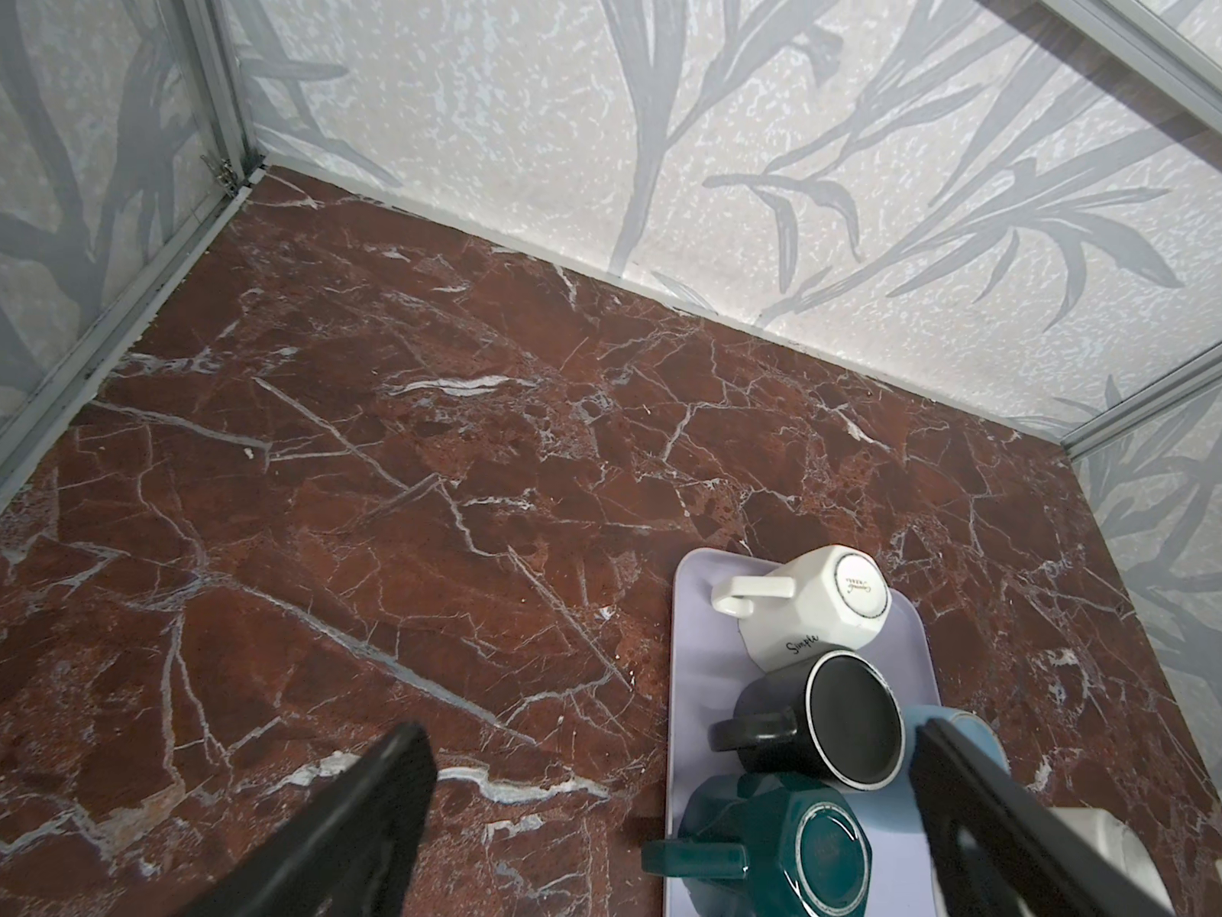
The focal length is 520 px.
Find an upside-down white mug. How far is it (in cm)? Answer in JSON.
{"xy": [822, 608], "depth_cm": 37.0}
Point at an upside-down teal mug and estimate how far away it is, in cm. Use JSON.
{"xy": [799, 858], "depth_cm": 27.1}
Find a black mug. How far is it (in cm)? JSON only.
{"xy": [837, 723], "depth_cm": 33.6}
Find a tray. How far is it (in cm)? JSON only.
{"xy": [696, 620], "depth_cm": 43.7}
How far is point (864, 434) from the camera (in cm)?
65.2
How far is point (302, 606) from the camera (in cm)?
33.8
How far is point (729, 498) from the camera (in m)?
0.519
